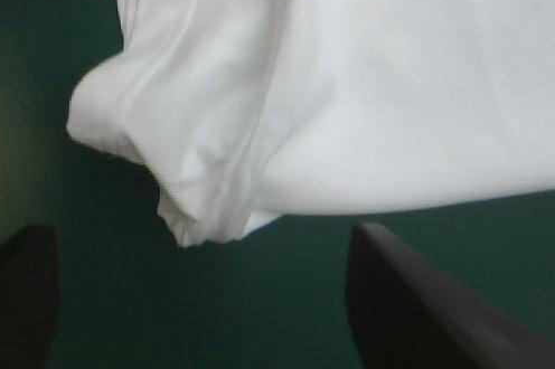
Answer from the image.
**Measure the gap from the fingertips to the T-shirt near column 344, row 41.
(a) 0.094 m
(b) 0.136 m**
(b) 0.136 m

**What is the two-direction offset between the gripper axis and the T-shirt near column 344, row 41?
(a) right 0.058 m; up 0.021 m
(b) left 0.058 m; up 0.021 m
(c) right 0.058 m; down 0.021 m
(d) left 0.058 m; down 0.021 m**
(a) right 0.058 m; up 0.021 m

